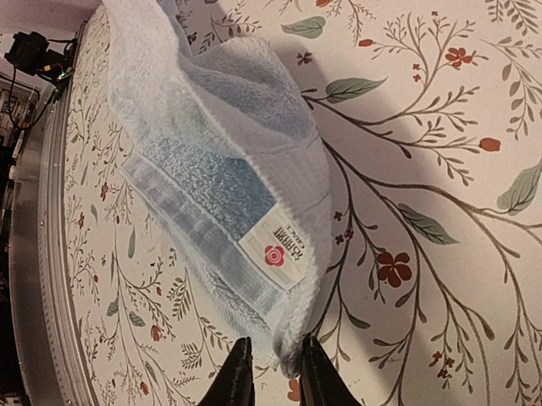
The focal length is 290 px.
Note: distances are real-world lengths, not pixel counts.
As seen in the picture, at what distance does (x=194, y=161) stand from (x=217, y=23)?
157 millimetres

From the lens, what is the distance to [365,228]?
4.78 inches

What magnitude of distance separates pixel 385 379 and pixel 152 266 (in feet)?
0.543

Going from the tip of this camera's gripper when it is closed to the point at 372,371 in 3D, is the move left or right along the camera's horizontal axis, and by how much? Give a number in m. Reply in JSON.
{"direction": "right", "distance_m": 0.042}

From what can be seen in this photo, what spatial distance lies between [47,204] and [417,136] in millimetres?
501

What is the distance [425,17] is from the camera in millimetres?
119

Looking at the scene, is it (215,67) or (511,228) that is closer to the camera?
(511,228)

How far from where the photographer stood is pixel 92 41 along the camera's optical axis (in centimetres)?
44.1

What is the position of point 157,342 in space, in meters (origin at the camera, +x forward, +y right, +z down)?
(0.178, -0.082, 0.101)

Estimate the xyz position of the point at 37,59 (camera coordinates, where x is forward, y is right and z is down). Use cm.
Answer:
(42.7, -50.7, -30.6)

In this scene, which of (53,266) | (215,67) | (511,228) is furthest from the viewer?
(53,266)

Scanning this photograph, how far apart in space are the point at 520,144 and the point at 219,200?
0.134m

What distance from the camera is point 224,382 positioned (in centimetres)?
6.5

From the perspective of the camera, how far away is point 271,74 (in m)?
0.140

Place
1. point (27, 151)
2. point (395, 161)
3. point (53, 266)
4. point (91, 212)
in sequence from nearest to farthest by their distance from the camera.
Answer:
point (395, 161) < point (91, 212) < point (53, 266) < point (27, 151)

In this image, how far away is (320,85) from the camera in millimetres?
147

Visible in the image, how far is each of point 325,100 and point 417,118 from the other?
4.9 cm

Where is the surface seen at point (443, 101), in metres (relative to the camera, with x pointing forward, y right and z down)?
(0.111, 0.078, -0.046)

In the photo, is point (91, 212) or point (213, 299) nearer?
point (213, 299)

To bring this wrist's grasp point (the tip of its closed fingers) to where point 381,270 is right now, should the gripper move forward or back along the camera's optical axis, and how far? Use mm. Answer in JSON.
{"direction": "forward", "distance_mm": 21}

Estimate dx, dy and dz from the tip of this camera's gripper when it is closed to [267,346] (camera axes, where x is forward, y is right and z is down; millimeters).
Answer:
(31, -4, 16)

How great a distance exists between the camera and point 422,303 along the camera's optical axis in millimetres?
102

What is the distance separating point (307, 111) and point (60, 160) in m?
0.423

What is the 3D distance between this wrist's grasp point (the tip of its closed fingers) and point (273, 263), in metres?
0.036

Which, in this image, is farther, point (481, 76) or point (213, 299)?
point (213, 299)

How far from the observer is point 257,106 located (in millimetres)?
132

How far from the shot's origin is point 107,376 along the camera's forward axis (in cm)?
21.1
